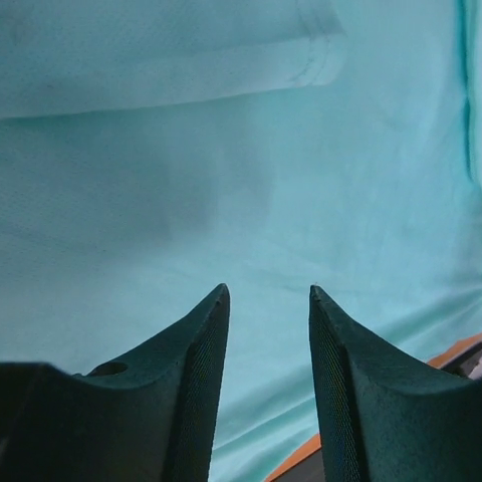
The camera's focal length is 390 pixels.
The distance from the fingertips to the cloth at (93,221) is 7 centimeters.
